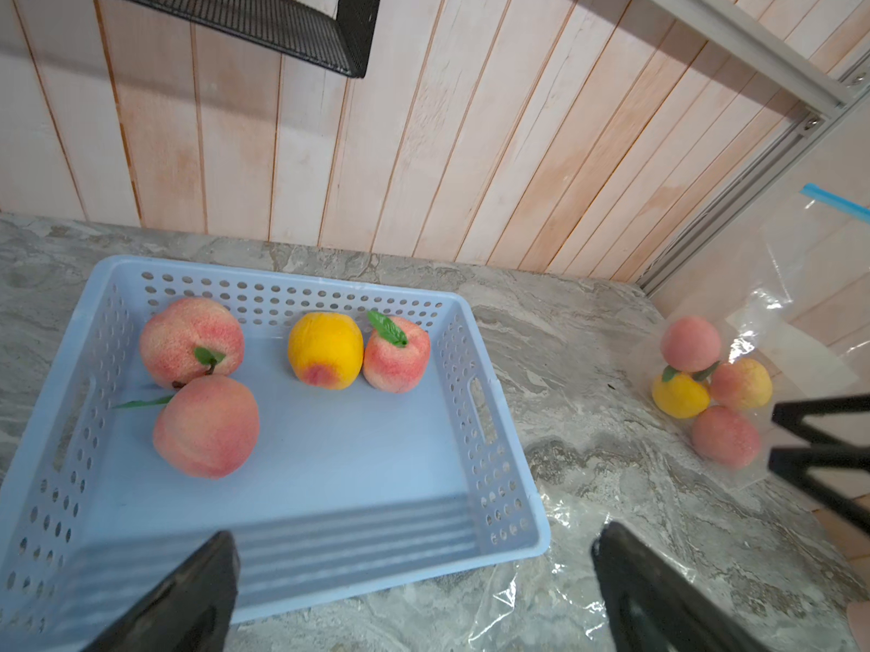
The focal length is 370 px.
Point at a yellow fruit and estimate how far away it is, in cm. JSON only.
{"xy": [324, 349], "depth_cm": 33.8}
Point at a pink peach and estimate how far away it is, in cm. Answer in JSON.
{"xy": [393, 365], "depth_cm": 36.0}
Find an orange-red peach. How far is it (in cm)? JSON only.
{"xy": [205, 431], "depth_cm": 25.8}
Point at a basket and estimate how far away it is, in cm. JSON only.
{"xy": [382, 490], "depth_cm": 34.1}
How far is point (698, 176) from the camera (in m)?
0.611
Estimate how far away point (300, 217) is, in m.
0.473
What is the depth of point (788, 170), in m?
0.590
